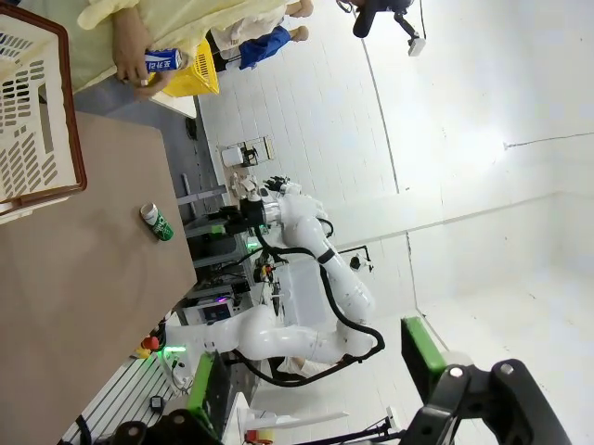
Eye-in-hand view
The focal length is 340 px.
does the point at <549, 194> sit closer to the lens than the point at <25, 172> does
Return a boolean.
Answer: False
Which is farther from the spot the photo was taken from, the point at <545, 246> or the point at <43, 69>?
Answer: The point at <545, 246>.
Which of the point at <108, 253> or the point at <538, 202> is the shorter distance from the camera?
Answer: The point at <108, 253>.
